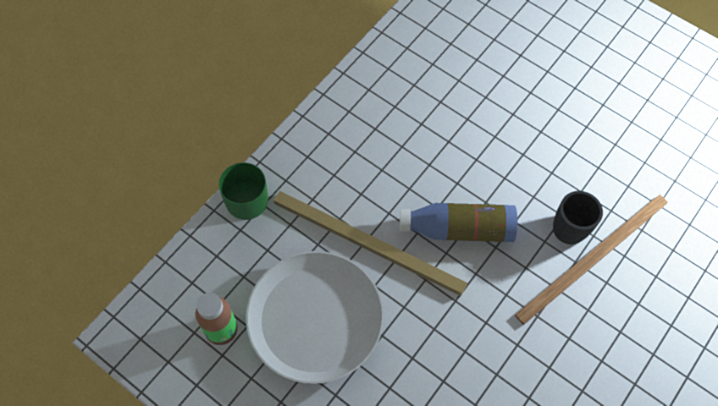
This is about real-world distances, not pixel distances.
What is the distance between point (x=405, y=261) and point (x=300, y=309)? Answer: 155 mm
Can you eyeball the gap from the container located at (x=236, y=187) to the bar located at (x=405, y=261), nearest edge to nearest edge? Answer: 9 mm
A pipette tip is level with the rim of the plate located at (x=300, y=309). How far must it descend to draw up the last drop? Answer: 18 mm
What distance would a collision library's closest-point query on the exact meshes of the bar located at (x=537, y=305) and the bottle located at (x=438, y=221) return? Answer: 75 mm
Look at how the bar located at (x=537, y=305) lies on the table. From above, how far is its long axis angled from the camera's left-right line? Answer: 39°
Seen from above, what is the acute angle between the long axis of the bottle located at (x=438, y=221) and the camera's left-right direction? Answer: 2°
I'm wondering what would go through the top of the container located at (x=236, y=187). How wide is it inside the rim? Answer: 61 mm
